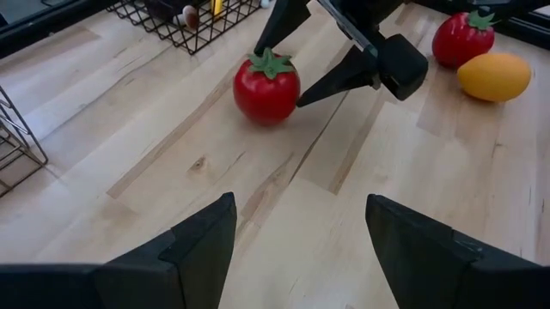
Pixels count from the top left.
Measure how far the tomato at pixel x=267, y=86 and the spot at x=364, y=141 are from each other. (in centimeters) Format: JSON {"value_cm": 12}
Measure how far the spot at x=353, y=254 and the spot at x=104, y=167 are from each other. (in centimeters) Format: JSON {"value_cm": 24}
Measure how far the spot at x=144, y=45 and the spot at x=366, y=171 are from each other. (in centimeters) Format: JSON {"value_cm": 32}
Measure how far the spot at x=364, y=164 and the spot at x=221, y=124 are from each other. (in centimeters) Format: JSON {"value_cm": 16}
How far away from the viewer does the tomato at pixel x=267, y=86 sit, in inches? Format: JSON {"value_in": 10}
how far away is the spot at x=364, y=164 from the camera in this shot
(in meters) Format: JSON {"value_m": 0.29}
